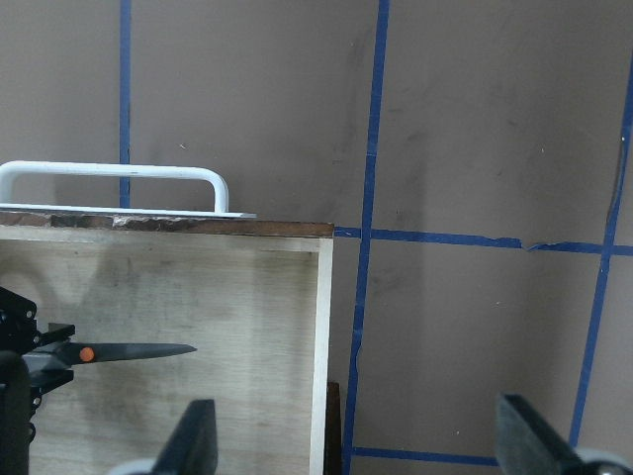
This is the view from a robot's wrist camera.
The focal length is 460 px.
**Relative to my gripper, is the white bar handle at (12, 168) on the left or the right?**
Left.

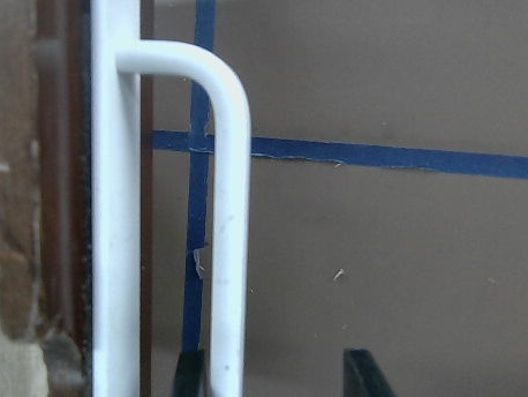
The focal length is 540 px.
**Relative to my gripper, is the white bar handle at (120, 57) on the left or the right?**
Left.

